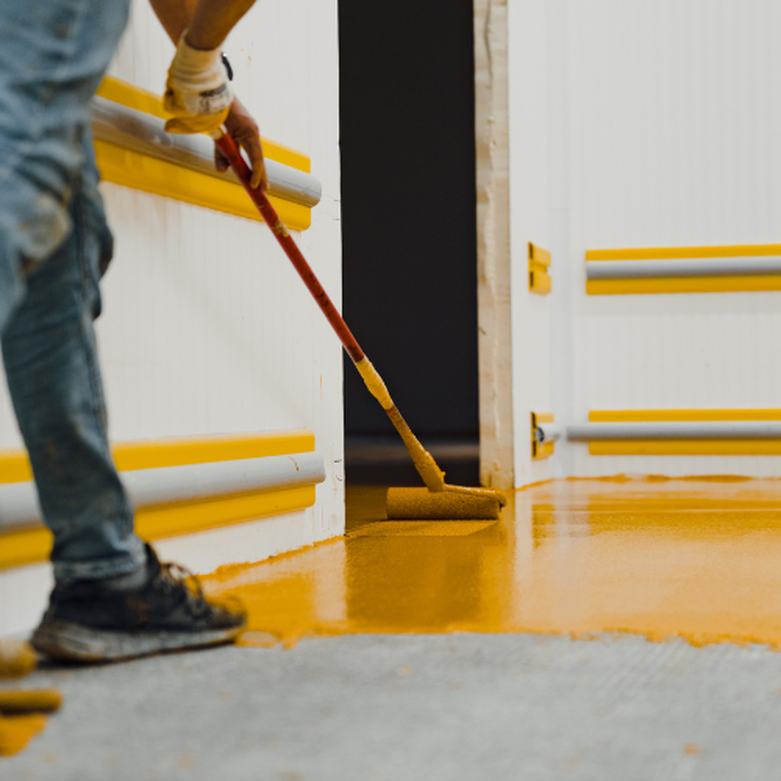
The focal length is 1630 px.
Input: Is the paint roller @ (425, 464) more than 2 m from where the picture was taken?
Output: Yes
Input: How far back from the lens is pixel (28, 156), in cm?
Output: 146.0 cm
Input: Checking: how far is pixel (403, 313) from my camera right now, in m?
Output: 4.930 m
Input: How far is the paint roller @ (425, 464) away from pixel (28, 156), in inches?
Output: 60.1 in
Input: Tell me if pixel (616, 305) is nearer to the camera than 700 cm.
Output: Yes
